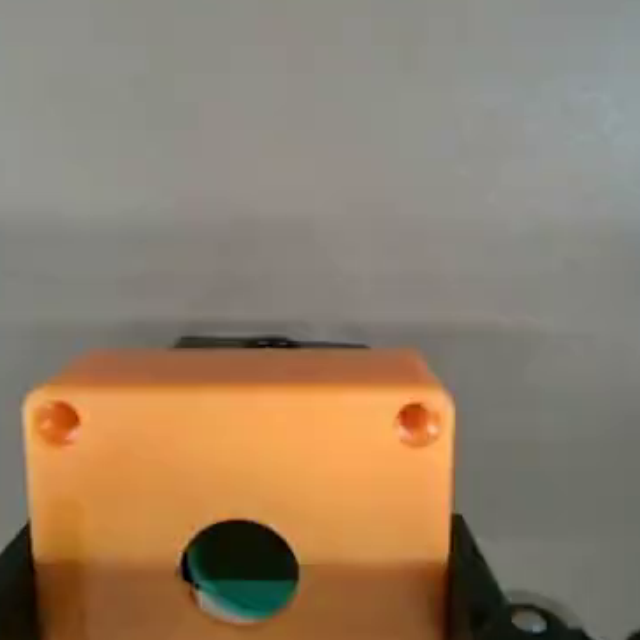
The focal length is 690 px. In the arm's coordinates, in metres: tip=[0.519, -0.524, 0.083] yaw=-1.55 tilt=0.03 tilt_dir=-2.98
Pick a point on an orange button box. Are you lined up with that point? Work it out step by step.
Orange button box: at (145, 484)
Where the gripper would land: (253, 529)
Offset right in the image ≈ -0.016 m
Offset up in the image ≈ 0.024 m
Image right, in the arm's axes = (cos(yaw), sin(yaw)) = (cos(-1.55), sin(-1.55)) = (0.021, -1.000)
Image up, in the arm's axes = (-sin(yaw), cos(yaw)) = (1.000, 0.021)
Move = offset right × image right + offset up × image up = -0.016 × (0.021, -1.000) + 0.024 × (1.000, 0.021) = (0.024, 0.017) m
Goal = tip + move = (0.519, -0.524) + (0.024, 0.017) = (0.543, -0.507) m
Length of the move = √(0.024² + 0.017²) = 0.029 m
Lined up (within 0.02 m)? 0.029 ≥ 0.02, so no
